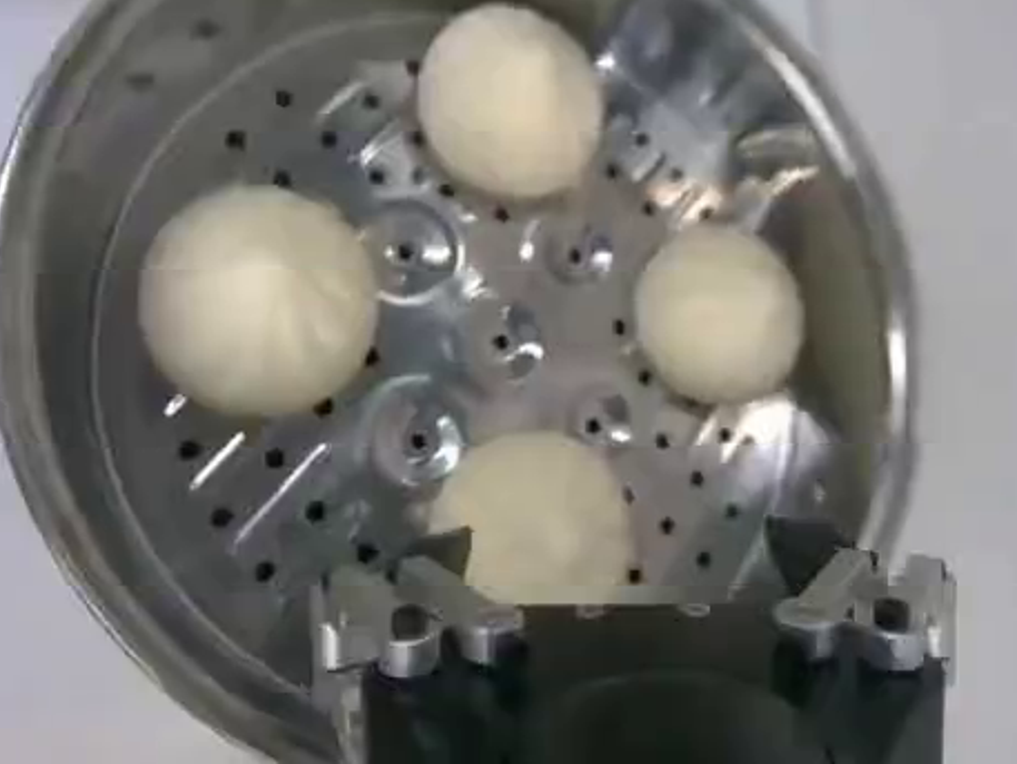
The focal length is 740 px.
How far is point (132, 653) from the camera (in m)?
0.171
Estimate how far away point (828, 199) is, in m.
0.297
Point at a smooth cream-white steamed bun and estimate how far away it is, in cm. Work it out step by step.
Position in the image: (257, 275)
Edges: (258, 188), (258, 415)
Size in the image = 415 - 188 = 227 px
Real size ≈ 7.1 cm
Depth = focal length × real size / size in the image = 740 × 7.1 / 227 = 23.1 cm
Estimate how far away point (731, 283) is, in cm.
29.7
